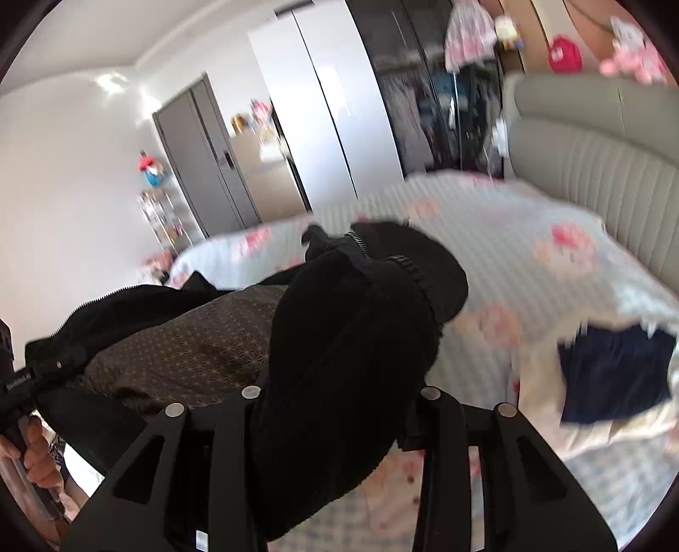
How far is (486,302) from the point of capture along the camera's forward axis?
0.505 meters

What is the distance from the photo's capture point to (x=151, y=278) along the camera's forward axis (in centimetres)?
184.1

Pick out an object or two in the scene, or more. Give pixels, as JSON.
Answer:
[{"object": "bed", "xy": [531, 221]}]

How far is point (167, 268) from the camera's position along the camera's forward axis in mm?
2033

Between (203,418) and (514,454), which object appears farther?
(203,418)

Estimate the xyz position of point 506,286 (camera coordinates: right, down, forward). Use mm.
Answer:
(377, 16, 510)

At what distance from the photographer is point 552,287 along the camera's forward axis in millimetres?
441

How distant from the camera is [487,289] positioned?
52.8 centimetres

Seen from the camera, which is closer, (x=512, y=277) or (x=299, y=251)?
(x=512, y=277)

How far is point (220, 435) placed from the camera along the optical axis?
62 millimetres

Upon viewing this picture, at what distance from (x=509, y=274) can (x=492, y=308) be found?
11.4cm

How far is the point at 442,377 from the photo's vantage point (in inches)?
16.40

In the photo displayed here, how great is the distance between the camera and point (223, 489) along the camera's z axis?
44 mm

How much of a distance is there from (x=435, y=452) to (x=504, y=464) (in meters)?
0.022

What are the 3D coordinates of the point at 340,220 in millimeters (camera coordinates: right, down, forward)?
(2, -226, 986)

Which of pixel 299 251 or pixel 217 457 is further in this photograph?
pixel 299 251

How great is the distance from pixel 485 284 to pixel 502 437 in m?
0.563

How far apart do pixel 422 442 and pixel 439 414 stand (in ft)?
0.038
